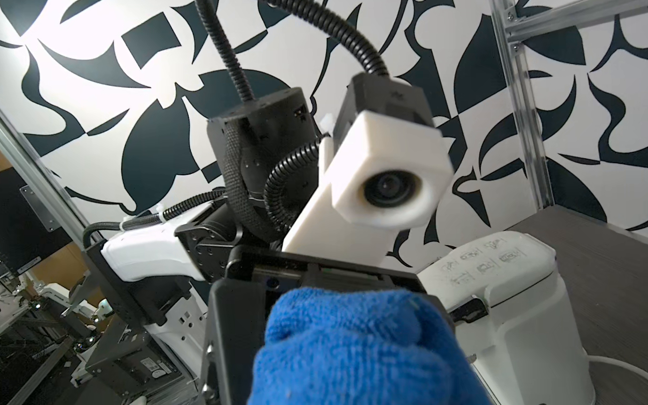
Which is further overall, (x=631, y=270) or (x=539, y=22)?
(x=539, y=22)

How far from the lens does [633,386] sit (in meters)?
0.411

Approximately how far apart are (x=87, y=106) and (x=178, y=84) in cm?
18.5

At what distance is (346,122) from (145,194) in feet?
2.351

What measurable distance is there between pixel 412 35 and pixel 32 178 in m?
0.845

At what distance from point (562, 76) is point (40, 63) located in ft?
3.383

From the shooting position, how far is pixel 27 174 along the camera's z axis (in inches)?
25.71

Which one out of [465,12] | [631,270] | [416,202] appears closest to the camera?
[416,202]

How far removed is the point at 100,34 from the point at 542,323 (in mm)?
845

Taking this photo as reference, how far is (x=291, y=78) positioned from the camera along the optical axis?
0.674 m

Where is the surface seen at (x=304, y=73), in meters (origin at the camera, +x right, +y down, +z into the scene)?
(-0.041, -0.251, 0.673)

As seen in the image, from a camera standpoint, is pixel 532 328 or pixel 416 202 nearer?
pixel 416 202

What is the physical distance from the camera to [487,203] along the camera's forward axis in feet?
2.668

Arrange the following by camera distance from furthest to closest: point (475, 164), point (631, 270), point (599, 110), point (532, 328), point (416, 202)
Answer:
1. point (475, 164)
2. point (599, 110)
3. point (631, 270)
4. point (532, 328)
5. point (416, 202)

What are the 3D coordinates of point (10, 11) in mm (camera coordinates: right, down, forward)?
(-576, -326, 589)

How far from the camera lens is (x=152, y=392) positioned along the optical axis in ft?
2.764

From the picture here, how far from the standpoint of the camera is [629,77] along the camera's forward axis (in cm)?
53.4

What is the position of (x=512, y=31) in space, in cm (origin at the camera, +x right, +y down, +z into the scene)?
(40.1, -33.9, 68.0)

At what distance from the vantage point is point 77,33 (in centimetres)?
61.0

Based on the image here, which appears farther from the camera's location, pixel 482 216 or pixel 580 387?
pixel 482 216

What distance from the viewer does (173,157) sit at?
68.7 centimetres

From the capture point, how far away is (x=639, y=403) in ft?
1.289

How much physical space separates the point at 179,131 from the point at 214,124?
53.5 cm
